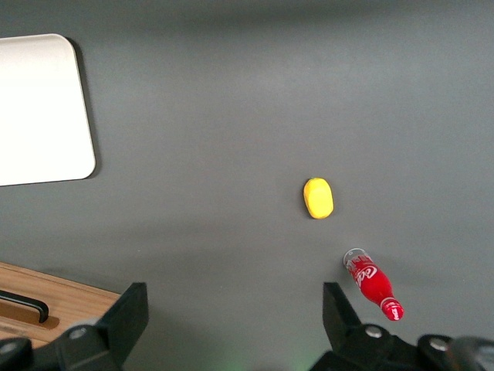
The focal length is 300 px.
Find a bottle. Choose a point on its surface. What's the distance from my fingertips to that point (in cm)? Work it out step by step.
Where the fingertips would meet: at (231, 288), depth ≈ 15.5 cm
Bottle: at (371, 280), depth ≈ 50.1 cm
Forward = object depth - fingertip depth = 50.1 - 15.5 = 34.6 cm
Right of the fingertips ≈ 21.5 cm
Down from the fingertips ≈ 10.6 cm
Total distance = sqrt(forward^2 + right^2 + down^2) = sqrt(34.6^2 + 21.5^2 + 10.6^2) = 42.1 cm
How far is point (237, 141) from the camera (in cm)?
57.7
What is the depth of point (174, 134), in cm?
57.4
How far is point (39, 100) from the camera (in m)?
0.559
